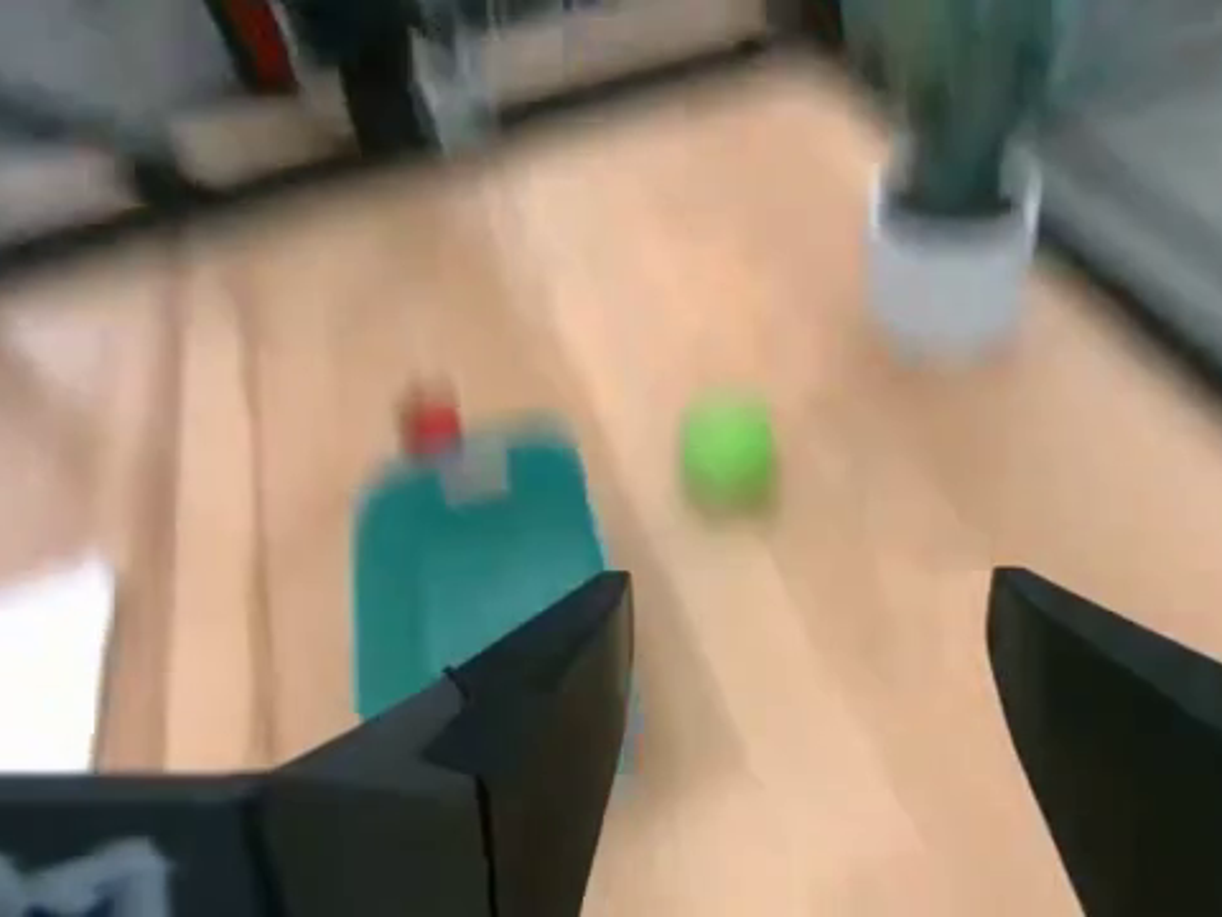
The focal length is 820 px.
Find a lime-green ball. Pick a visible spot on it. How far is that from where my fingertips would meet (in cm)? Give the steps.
Where the fingertips would meet: pixel (809, 601), depth ≈ 10.9 cm
Lime-green ball: pixel (729, 444), depth ≈ 39.9 cm
Ahead = object depth - fingertip depth = 39.9 - 10.9 = 29.0 cm
Right of the fingertips ≈ -1.1 cm
Down from the fingertips ≈ -2.7 cm
Total distance = sqrt(ahead^2 + right^2 + down^2) = sqrt(29.0^2 + (-1.1)^2 + (-2.7)^2) = 29.1 cm
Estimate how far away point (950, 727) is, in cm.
33.6
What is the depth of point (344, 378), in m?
0.489
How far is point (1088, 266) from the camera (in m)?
0.505
